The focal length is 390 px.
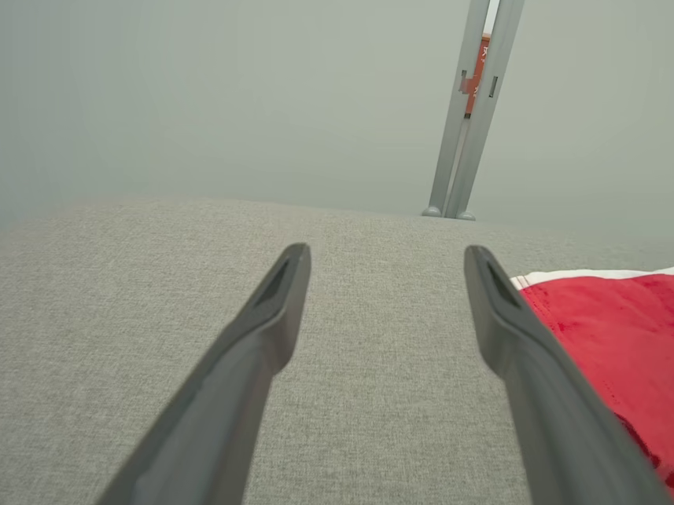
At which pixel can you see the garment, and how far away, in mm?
(658,375), 198 mm

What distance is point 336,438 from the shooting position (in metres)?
0.207

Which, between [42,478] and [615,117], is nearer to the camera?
[42,478]

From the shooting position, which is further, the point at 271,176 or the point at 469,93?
the point at 271,176

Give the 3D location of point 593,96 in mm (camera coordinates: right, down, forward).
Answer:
(456, -279, 623)

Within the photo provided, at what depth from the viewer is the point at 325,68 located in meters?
0.637

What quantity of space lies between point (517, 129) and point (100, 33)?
28.57 inches

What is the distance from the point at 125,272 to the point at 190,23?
0.490 m

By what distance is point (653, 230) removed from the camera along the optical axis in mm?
752

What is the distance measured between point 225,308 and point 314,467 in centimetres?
13.1

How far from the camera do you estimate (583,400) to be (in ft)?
0.201

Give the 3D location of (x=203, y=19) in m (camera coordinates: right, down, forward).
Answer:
(-0.212, -0.372, 0.609)

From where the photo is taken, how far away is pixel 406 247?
1.223 feet

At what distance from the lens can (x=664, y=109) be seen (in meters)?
0.624

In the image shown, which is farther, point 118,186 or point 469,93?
point 118,186

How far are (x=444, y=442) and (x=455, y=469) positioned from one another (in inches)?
0.56

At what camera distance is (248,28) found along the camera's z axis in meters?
0.613

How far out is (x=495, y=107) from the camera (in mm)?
645
